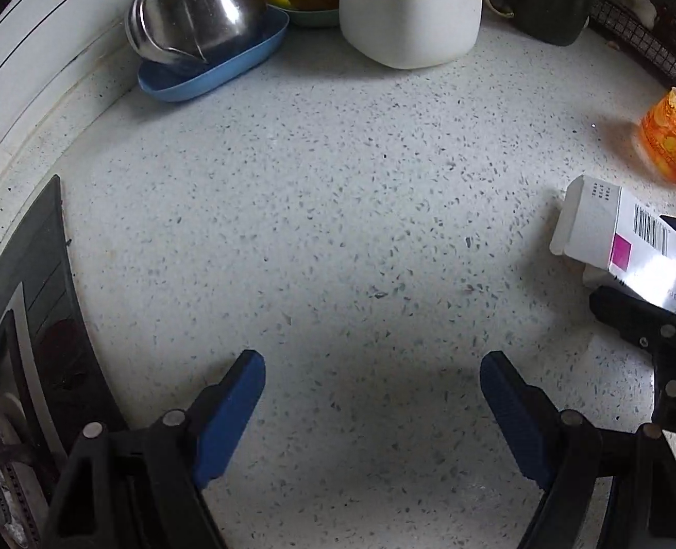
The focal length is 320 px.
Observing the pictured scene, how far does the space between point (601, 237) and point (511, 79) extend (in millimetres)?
128

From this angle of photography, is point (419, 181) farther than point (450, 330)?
Yes

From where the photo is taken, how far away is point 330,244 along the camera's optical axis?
0.421 feet

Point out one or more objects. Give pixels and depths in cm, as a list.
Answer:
- medicine box (618, 235): 9.8 cm
- blue tray (211, 70): 14.9 cm
- white lidded jar (409, 9): 11.5 cm
- speckled countertop (345, 209): 13.3 cm

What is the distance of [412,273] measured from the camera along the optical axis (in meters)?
0.12

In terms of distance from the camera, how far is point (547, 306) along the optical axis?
0.360 feet

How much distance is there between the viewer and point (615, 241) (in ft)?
0.32

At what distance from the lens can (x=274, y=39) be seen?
0.16 metres

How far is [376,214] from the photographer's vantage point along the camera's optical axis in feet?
0.43

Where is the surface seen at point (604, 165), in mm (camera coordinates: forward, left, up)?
(129, -157, 66)

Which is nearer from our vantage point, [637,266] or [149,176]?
[637,266]

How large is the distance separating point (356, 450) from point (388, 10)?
206 mm

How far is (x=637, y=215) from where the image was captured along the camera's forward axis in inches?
3.81

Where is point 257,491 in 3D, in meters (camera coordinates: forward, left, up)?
(0.099, 0.034, -0.084)

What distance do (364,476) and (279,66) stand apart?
232 mm

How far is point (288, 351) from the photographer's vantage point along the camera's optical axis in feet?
0.38

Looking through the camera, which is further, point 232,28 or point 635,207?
point 232,28

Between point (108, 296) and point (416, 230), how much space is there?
156 mm
